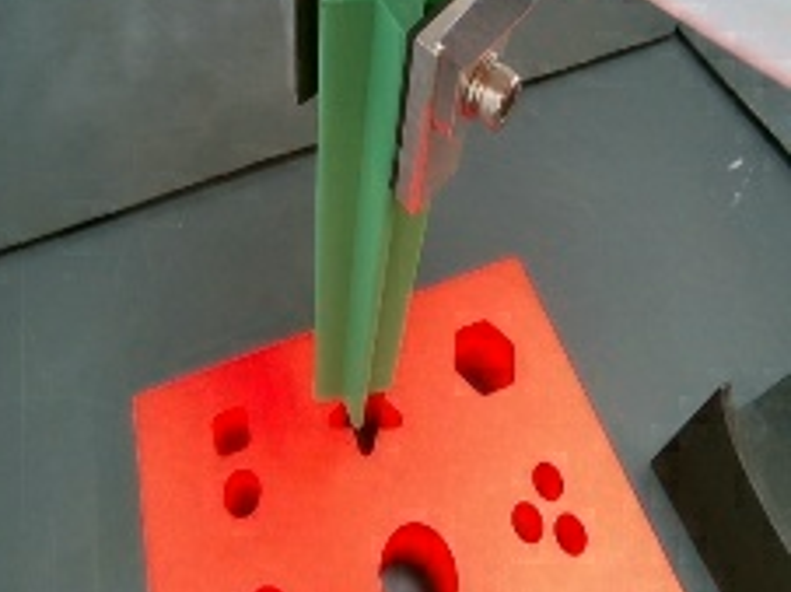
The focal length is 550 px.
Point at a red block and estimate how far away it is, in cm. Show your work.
Location: (498, 478)
Opposite edges: (141, 469), (617, 469)
Size in pixels = 617 - 141 = 476 px
Real size ~ 23.7 cm
Distance = focal length * real size / size in pixels = 550 * 23.7 / 476 = 27.4 cm
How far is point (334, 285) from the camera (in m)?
0.174
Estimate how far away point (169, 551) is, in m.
0.252
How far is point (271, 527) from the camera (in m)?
0.258
